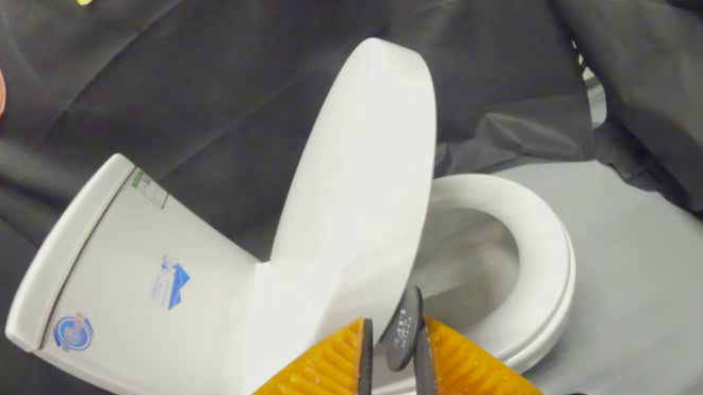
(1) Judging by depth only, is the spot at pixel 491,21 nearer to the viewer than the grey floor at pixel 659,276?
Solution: No.
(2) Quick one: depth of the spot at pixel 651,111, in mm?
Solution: About 443 mm from the camera.
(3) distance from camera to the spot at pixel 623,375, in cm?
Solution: Roughly 35.8 cm from the viewpoint.
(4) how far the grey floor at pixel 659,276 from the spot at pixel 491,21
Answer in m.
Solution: ~0.769 m
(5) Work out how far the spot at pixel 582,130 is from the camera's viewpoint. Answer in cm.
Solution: Approximately 79.2 cm.
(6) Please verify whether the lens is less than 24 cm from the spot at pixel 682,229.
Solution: No.
